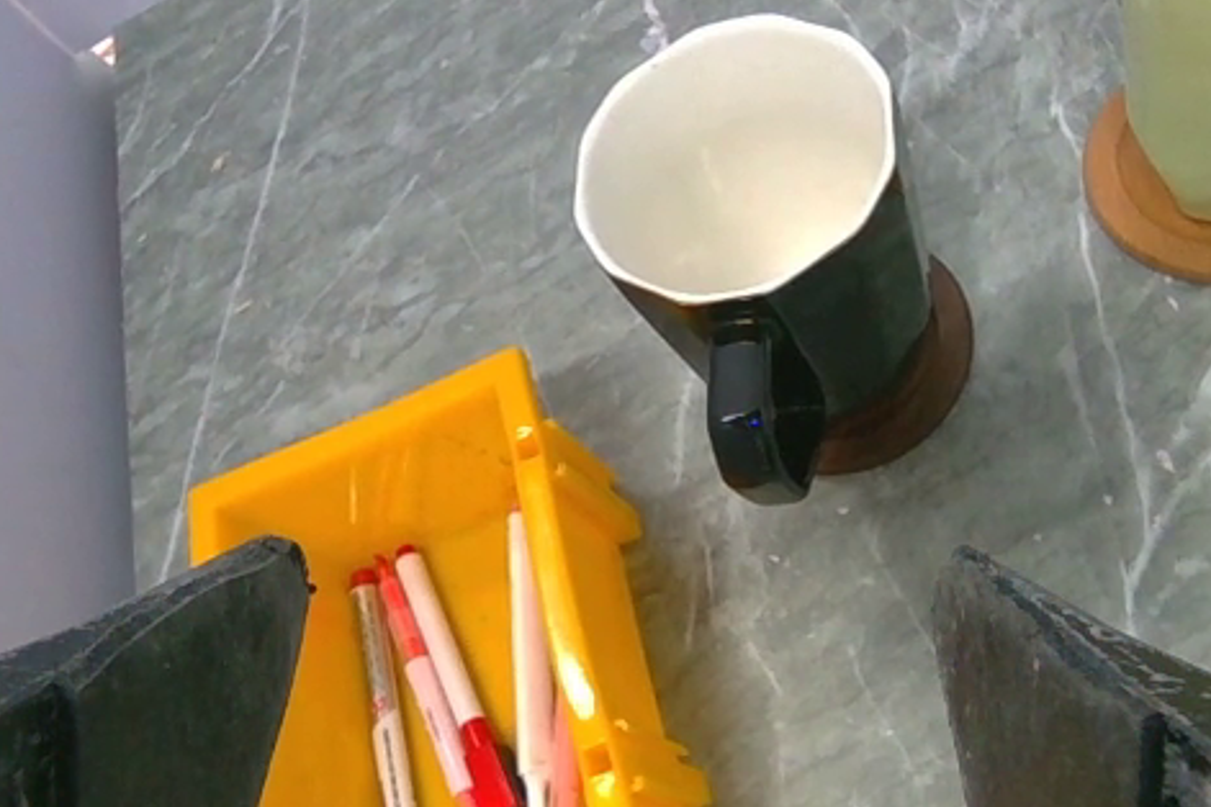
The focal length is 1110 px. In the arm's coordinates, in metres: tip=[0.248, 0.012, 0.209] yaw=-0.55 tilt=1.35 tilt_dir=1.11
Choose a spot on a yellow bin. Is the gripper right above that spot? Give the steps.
Yellow bin: pixel (415, 474)
Spot straight below the gripper: (882, 775)
Gap right in the picture: about -0.134 m
Gap up in the picture: about 0.092 m
Picture right, in the arm's axes = (cos(yaw), sin(yaw)) = (cos(-0.55), sin(-0.55)) = (0.853, -0.523)
Picture up, in the arm's axes = (-sin(yaw), cos(yaw)) = (0.523, 0.853)
Move = gap right * picture right + gap up * picture up = -0.134 * (0.853, -0.523) + 0.092 * (0.523, 0.853) = (-0.066, 0.149) m
New position = tip + move = (0.248, 0.012) + (-0.066, 0.149) = (0.182, 0.161) m
Length of the move = sqrt((-0.066)^2 + 0.149^2) = 0.163 m
Lined up (within 0.02 m)? 0.163 >= 0.02, so no
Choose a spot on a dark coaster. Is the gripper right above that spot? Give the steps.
Dark coaster: pixel (906, 415)
Spot straight below the gripper: (882, 775)
Gap right in the picture: about 0.018 m
Gap up in the picture: about 0.105 m
Picture right, in the arm's axes = (cos(yaw), sin(yaw)) = (cos(-0.55), sin(-0.55)) = (0.853, -0.523)
Picture up, in the arm's axes = (-sin(yaw), cos(yaw)) = (0.523, 0.853)
Move = gap right * picture right + gap up * picture up = 0.018 * (0.853, -0.523) + 0.105 * (0.523, 0.853) = (0.070, 0.080) m
New position = tip + move = (0.248, 0.012) + (0.070, 0.080) = (0.318, 0.092) m
Length of the move = sqrt(0.070^2 + 0.080^2) = 0.106 m
Lined up (within 0.02 m)? 0.106 >= 0.02, so no
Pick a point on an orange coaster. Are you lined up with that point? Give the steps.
Orange coaster: pixel (1209, 253)
Spot straight below the gripper: (882, 775)
Gap right in the picture: about 0.112 m
Gap up in the picture: about 0.146 m
Picture right, in the arm's axes = (cos(yaw), sin(yaw)) = (cos(-0.55), sin(-0.55)) = (0.853, -0.523)
Picture up, in the arm's axes = (-sin(yaw), cos(yaw)) = (0.523, 0.853)
Move = gap right * picture right + gap up * picture up = 0.112 * (0.853, -0.523) + 0.146 * (0.523, 0.853) = (0.172, 0.066) m
New position = tip + move = (0.248, 0.012) + (0.172, 0.066) = (0.420, 0.078) m
Length of the move = sqrt(0.172^2 + 0.066^2) = 0.184 m
Lined up (within 0.02 m)? 0.184 >= 0.02, so no
